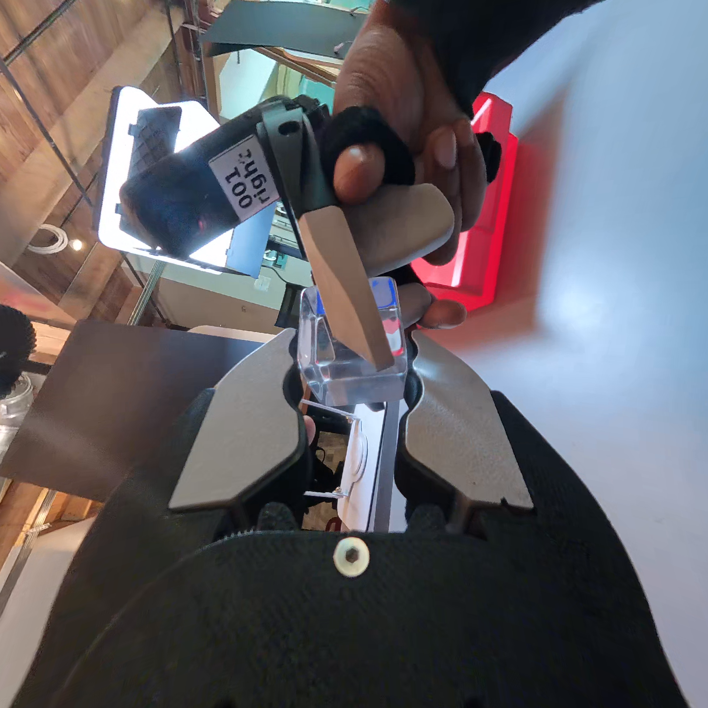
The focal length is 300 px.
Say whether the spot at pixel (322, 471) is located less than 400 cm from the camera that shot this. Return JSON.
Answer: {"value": true}
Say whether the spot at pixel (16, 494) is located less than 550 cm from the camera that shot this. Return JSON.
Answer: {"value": true}
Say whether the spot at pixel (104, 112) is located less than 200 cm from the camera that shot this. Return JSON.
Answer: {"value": false}
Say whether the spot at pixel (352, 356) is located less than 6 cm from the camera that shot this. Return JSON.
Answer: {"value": false}
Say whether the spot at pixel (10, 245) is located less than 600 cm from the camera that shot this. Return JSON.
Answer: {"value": true}
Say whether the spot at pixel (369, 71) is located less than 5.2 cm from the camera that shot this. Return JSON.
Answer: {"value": false}
